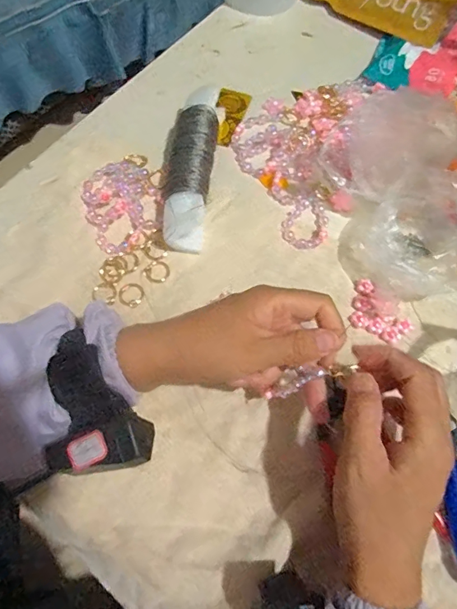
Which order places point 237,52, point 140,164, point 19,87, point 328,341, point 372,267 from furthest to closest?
point 19,87 → point 237,52 → point 140,164 → point 372,267 → point 328,341

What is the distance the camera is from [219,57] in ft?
1.722

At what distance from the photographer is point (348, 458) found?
0.870 feet

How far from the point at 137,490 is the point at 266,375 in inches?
5.30

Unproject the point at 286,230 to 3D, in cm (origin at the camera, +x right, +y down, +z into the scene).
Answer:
(5.8, -7.5, 42.9)

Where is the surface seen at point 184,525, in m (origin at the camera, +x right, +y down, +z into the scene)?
(-0.033, 0.165, 0.334)

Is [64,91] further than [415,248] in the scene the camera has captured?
Yes

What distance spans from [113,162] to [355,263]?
26.6 centimetres

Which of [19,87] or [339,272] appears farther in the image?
[19,87]

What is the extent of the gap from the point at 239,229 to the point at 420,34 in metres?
0.355

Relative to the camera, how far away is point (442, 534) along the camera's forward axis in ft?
1.085

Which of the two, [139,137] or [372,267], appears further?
[139,137]

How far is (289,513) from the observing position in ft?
1.090

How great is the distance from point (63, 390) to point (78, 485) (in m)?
0.080

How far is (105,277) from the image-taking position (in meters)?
0.405

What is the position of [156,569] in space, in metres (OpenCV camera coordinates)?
(-0.052, 0.190, 0.322)

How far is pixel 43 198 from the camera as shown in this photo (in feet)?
1.404

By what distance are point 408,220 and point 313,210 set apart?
4.00 inches

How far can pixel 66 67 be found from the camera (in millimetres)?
946

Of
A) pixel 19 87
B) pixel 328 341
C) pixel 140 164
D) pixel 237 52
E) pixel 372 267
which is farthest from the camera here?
pixel 19 87

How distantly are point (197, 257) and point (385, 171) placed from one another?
192 mm

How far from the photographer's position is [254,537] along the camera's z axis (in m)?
0.325

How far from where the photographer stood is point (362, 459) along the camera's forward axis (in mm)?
260
